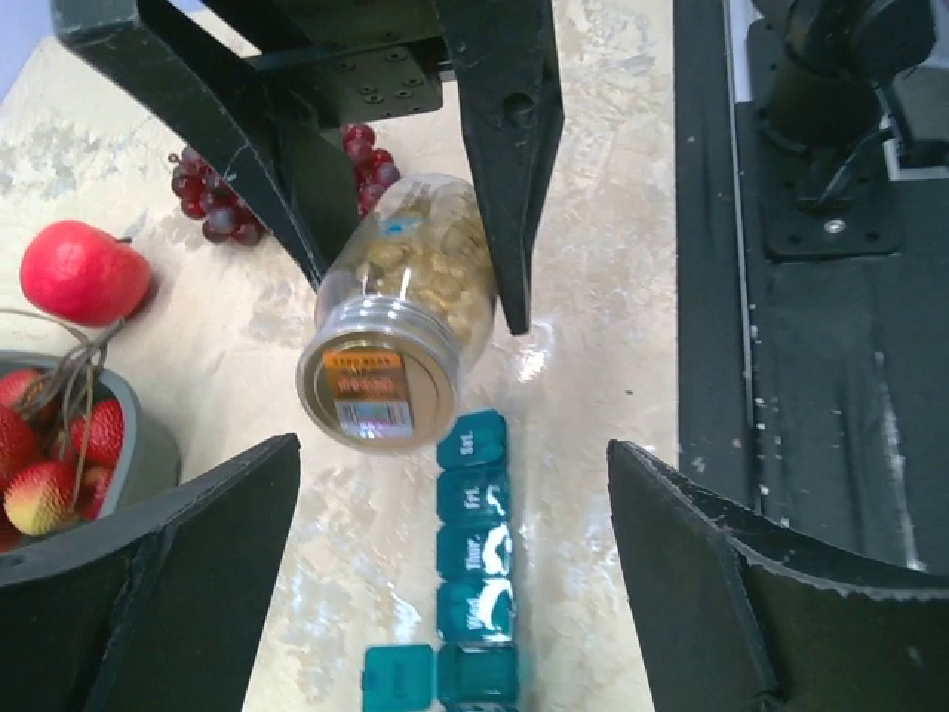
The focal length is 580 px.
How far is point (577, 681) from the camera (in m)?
0.280
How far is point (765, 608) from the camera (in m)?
0.071
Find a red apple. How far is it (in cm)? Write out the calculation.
Position in the image: (80, 275)
Edges: (65, 318), (104, 232)
Size in the image = √((104 - 65)² + (318 - 232)²) = 94 px
Real size ≈ 6.7 cm
Depth = focal length · real size / size in the image = 580 · 6.7 / 94 = 41.3 cm
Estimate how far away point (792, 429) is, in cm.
30.1
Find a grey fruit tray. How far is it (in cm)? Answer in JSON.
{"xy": [150, 460], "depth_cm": 34.0}
